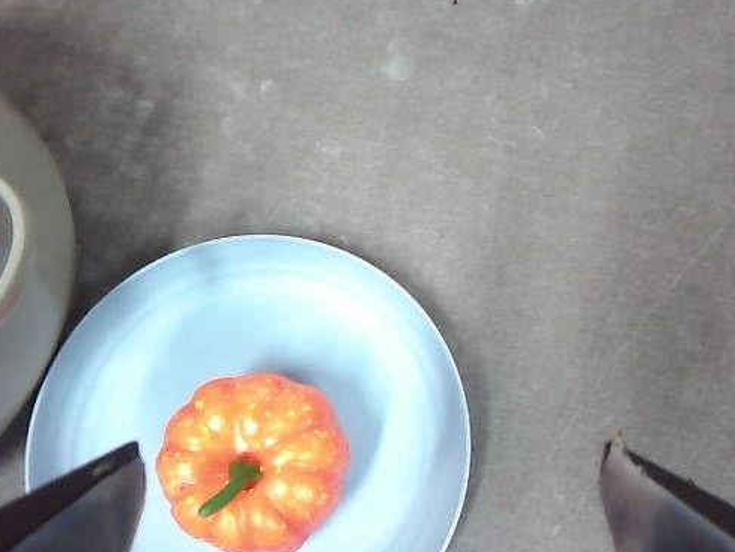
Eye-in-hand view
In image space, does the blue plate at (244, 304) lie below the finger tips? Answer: no
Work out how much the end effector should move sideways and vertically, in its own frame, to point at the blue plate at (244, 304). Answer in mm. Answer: 66 millimetres to the left and 41 millimetres down
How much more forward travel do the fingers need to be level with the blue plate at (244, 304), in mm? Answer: 212 millimetres
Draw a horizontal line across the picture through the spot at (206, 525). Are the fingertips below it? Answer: no
